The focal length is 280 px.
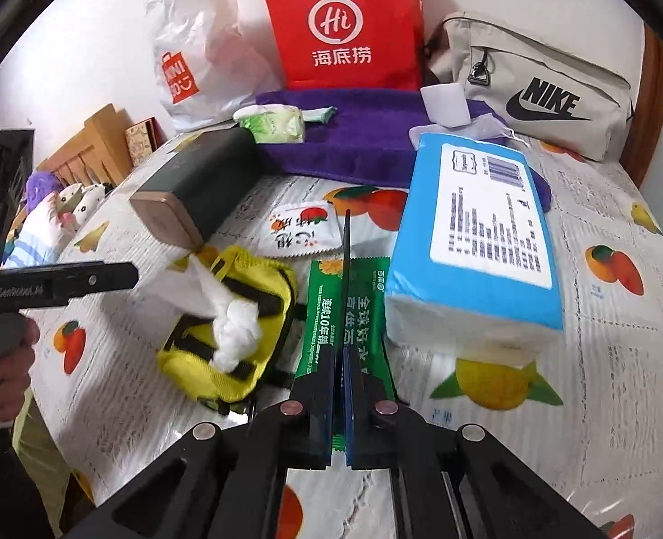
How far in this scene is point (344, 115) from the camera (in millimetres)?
369

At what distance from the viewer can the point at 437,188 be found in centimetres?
14.9

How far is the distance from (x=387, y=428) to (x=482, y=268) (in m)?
0.081

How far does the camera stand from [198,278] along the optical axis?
16.1 centimetres

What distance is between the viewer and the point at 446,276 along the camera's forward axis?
0.370 ft

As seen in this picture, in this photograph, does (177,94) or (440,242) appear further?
(177,94)

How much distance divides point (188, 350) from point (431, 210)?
15.5cm

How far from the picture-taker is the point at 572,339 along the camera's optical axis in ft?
0.432

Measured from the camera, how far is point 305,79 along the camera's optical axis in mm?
397

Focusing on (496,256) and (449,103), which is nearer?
(496,256)

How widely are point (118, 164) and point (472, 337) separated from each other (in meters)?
1.094

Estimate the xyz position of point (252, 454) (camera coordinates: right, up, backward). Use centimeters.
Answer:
(-2.0, -4.6, -5.6)

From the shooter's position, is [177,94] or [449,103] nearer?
[449,103]

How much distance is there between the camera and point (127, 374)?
0.164 m

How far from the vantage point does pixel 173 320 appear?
0.188 m

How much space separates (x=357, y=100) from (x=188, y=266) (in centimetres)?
35.2

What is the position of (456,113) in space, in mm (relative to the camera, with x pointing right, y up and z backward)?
(134, 172, -248)

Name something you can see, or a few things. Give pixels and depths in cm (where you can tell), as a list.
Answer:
- green foil packet (324,317): 15.7 cm
- Nike pouch (536,87): 24.4 cm
- yellow pouch (247,299)
- white tissue wad (236,331): 14.0 cm
- blue tissue pack (478,245): 12.0 cm
